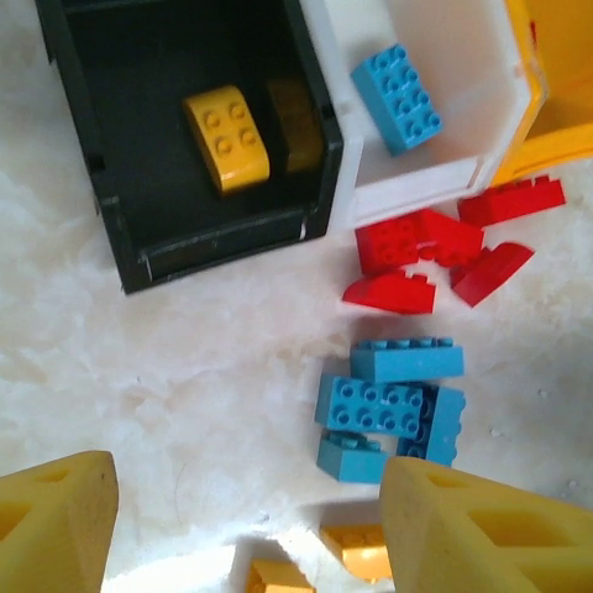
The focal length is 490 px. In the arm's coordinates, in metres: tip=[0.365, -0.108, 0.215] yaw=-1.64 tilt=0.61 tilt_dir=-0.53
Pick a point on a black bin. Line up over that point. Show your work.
Black bin: pixel (218, 247)
Spot straight below the gripper: (147, 386)
Error right in the image ~ 0.031 m
Error up in the image ~ 0.076 m
Image right, in the arm's axes = (cos(yaw), sin(yaw)) = (cos(-1.64), sin(-1.64)) = (-0.069, -0.998)
Image up, in the arm's axes = (-sin(yaw), cos(yaw)) = (0.998, -0.069)
Move = error right * image right + error up * image up = 0.031 * (-0.069, -0.998) + 0.076 * (0.998, -0.069) = (0.074, -0.036) m
New position = tip + move = (0.365, -0.108) + (0.074, -0.036) = (0.439, -0.144) m
Length of the move = sqrt(0.074**2 + (-0.036)**2) = 0.082 m
Lined up to begin with (within 0.02 m)? 0.082 >= 0.02, so no
